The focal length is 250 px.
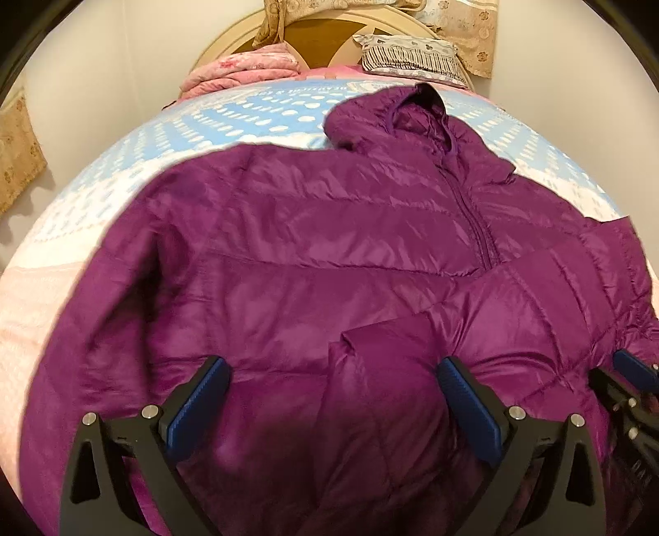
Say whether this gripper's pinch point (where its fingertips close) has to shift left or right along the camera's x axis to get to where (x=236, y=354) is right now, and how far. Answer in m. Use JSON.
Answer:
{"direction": "left", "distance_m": 0.041}

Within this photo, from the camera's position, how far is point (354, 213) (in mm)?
158

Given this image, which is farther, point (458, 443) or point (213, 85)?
point (213, 85)

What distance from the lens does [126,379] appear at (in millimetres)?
82

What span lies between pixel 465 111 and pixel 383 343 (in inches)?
27.37

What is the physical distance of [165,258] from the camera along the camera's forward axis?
4.63 inches

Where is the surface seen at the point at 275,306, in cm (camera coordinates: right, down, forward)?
(-2.6, 1.2, 11.8)

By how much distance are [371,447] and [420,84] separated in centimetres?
42.7

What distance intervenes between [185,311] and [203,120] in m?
0.549

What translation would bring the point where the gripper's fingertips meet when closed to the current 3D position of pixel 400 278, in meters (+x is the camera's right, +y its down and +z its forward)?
(0.037, -0.037, 0.000)

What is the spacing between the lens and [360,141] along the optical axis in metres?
0.219

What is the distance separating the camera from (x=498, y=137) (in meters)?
0.376

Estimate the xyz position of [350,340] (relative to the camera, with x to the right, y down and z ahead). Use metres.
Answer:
(0.008, 0.023, 0.101)

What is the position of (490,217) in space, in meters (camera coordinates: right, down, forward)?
(0.126, -0.052, 0.169)

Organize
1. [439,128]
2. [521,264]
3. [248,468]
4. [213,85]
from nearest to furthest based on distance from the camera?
1. [248,468]
2. [521,264]
3. [439,128]
4. [213,85]

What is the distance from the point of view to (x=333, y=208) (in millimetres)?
159

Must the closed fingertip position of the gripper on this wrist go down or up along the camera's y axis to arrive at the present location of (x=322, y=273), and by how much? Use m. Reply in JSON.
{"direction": "up", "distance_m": 0.039}

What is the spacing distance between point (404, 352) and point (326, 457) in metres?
0.053

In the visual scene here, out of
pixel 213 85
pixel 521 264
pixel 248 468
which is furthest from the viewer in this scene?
pixel 213 85

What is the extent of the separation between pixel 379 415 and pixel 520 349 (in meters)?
0.076

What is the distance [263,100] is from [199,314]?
624mm

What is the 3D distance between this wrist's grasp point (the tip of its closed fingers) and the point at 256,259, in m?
0.062

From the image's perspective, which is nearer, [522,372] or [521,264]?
[522,372]

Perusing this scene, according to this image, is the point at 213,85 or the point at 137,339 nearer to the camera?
the point at 137,339

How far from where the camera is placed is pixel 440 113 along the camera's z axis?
11.53 inches

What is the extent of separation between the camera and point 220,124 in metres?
0.386

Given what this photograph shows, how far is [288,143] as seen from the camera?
0.933 ft
